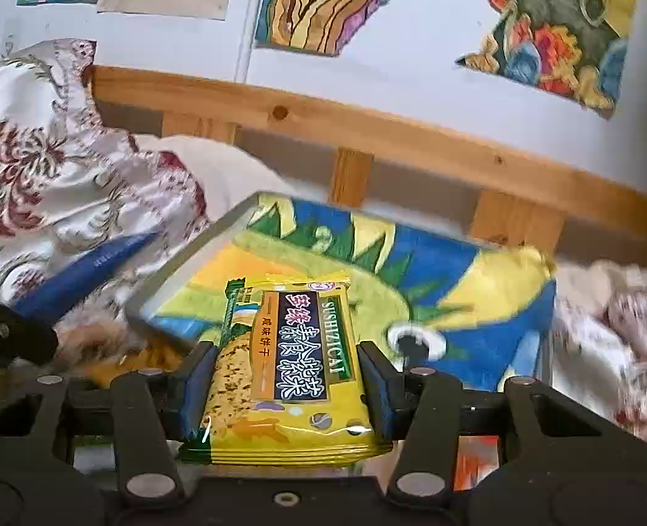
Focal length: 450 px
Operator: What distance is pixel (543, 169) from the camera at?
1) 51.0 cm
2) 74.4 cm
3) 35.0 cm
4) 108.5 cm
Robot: 1
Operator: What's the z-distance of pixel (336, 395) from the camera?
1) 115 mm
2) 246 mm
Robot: 1
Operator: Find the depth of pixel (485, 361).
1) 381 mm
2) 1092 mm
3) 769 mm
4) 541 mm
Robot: 1
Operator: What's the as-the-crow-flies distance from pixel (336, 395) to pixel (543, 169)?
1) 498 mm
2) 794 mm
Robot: 1
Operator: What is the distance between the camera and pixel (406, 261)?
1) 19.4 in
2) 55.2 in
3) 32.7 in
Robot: 1
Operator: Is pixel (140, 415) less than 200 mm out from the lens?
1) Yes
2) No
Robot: 1
